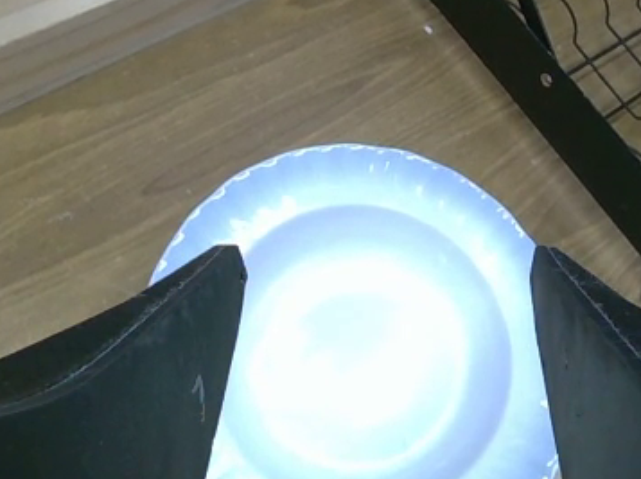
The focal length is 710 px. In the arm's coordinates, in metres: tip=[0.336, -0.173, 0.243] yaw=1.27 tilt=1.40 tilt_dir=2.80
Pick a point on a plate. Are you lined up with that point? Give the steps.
Plate: pixel (385, 445)
Where the gripper would land, going straight down: (291, 427)
Offset right in the picture ≈ 0.043 m
Offset up in the picture ≈ -0.007 m
Picture right, in the arm's axes = (cos(yaw), sin(yaw)) = (cos(1.27), sin(1.27)) = (0.296, 0.955)
Picture up, in the arm's axes = (-sin(yaw), cos(yaw)) = (-0.955, 0.296)
Move = offset right × picture right + offset up × picture up = 0.043 × (0.296, 0.955) + (-0.007) × (-0.955, 0.296) = (0.019, 0.039) m
Goal = tip + move = (0.336, -0.173) + (0.019, 0.039) = (0.355, -0.134) m
Distance to move = √(0.019² + 0.039²) = 0.043 m
Lined up (within 0.02 m)? 0.043 ≥ 0.02, so no
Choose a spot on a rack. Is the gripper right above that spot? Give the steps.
Rack: pixel (568, 18)
Where the gripper would land, going straight down: (291, 427)
Offset right in the picture ≈ 0.171 m
Offset up in the picture ≈ 0.286 m
Picture right, in the arm's axes = (cos(yaw), sin(yaw)) = (cos(1.27), sin(1.27)) = (0.296, 0.955)
Picture up, in the arm's axes = (-sin(yaw), cos(yaw)) = (-0.955, 0.296)
Move = offset right × picture right + offset up × picture up = 0.171 × (0.296, 0.955) + 0.286 × (-0.955, 0.296) = (-0.223, 0.248) m
Goal = tip + move = (0.336, -0.173) + (-0.223, 0.248) = (0.113, 0.075) m
Distance to move = √((-0.223)² + 0.248²) = 0.334 m
Lined up (within 0.02 m)? 0.334 ≥ 0.02, so no
